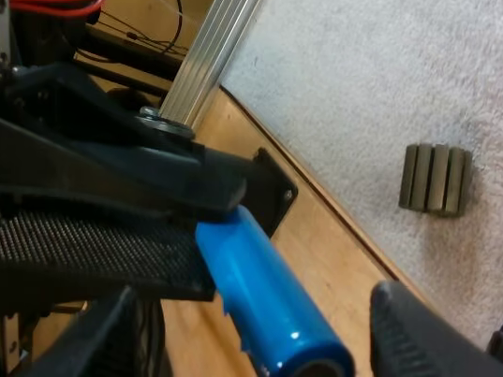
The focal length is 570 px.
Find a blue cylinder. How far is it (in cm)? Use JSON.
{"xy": [287, 335], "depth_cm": 11.1}
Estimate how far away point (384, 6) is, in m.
0.470
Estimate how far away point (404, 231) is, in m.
0.401
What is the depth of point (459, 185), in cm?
35.6
